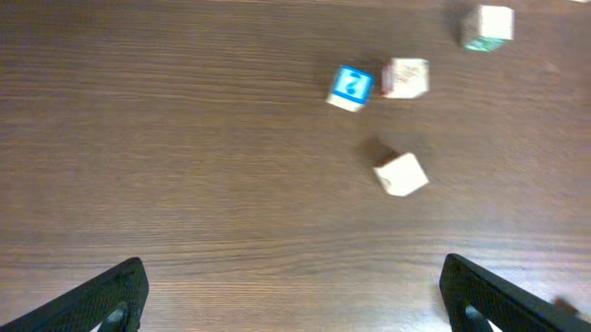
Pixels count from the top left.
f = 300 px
Input: How far are you from the blue-topped cube? Measure from the fingertips. In metres, please. Format: JSON
Output: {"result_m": 0.211}
